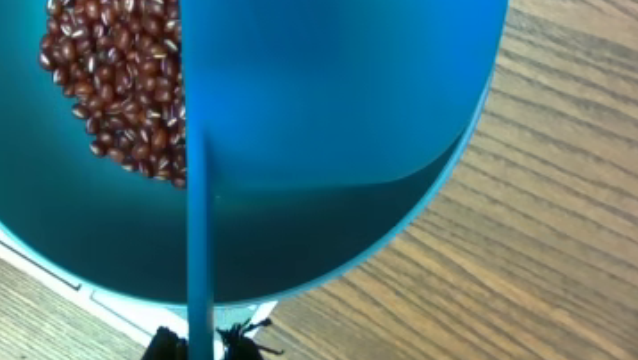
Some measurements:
Operator: From where this photo was taken, how far away is the point at x=580, y=134 in cm? No need to be exact.
Robot: around 27 centimeters
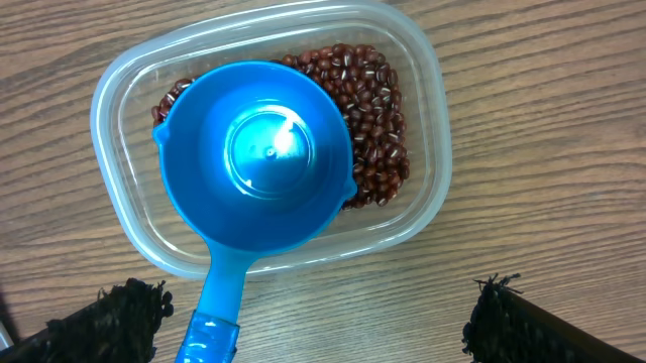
Operator: From where this photo was taken, how far away is the point at x=451, y=197 in cm? No need to be exact.
Robot: around 23 centimeters
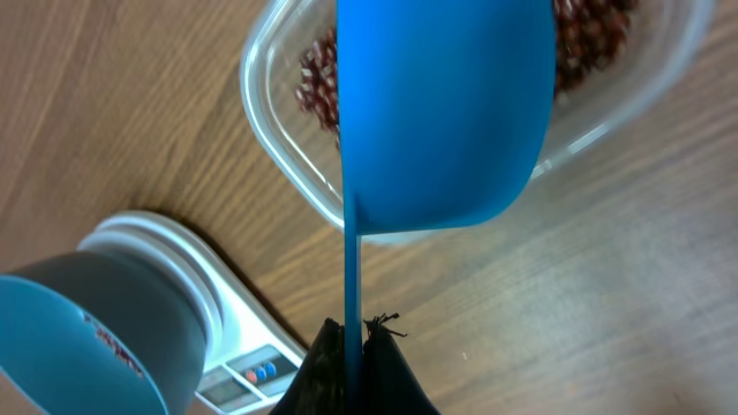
Operator: From where this photo was taken, how far away is the point at x=164, y=72 in cm? No need to be exact.
Robot: around 26 centimeters
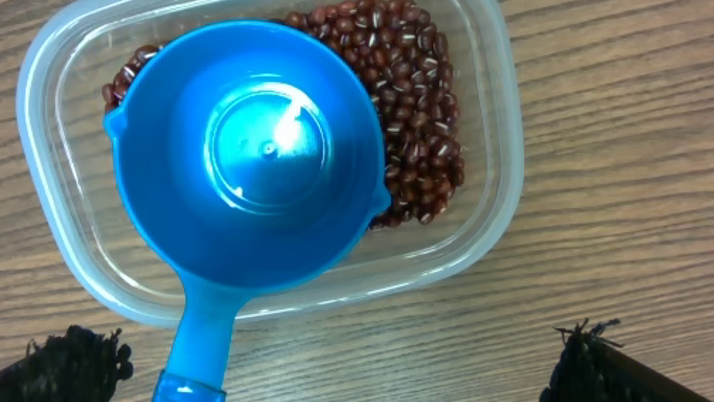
Operator: From where this photo was taken, how far away is the point at x=176, y=214 in cm? No need to be exact.
Robot: around 16 centimeters
